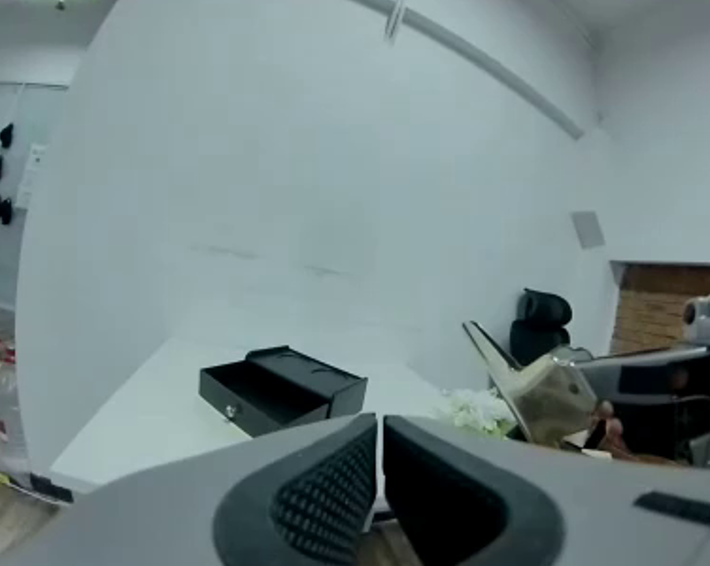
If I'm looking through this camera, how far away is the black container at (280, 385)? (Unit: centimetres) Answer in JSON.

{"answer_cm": 57.0}

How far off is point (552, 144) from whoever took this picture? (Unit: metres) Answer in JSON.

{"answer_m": 1.235}

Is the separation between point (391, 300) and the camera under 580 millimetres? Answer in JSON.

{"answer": false}

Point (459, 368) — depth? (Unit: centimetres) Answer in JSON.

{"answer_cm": 113.4}

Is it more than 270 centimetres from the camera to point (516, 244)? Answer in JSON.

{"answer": false}

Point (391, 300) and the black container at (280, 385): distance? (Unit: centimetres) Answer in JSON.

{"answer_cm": 54.7}

